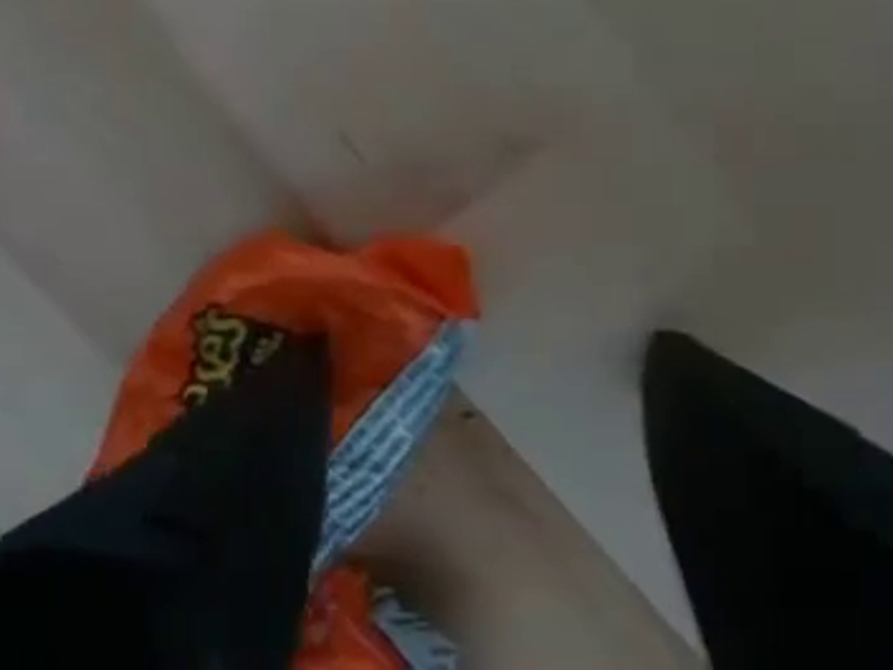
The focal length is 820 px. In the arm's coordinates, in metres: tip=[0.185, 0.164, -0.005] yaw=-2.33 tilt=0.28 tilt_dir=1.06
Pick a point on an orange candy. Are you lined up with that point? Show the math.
Orange candy: at (282, 294)
Going straight down, the gripper lands at: (479, 358)
Gap right in the picture: about -0.023 m
Gap up in the picture: about 0.013 m
Picture right, in the arm's axes = (cos(yaw), sin(yaw)) = (cos(-2.33), sin(-2.33)) = (-0.688, -0.725)
Picture up, in the arm's axes = (-sin(yaw), cos(yaw)) = (0.725, -0.688)
Move = gap right * picture right + gap up * picture up = -0.023 * (-0.688, -0.725) + 0.013 * (0.725, -0.688) = (0.025, 0.008) m
Target = tip + move = (0.185, 0.164) + (0.025, 0.008) = (0.210, 0.172) m
Distance to move = sqrt(0.025^2 + 0.008^2) = 0.026 m
Lined up (within 0.02 m)? 0.026 >= 0.02, so no
